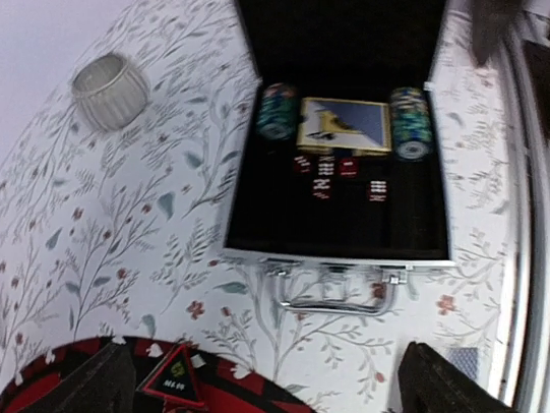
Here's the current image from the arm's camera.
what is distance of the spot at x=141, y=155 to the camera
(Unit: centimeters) I'd estimate 40.3 cm.
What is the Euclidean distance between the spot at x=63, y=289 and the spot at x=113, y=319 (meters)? About 0.080 m.
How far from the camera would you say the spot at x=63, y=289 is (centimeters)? Depth: 33.2 cm.
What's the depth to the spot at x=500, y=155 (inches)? About 13.1 in from the camera.
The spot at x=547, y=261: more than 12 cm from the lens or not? yes
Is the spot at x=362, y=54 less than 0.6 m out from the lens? yes
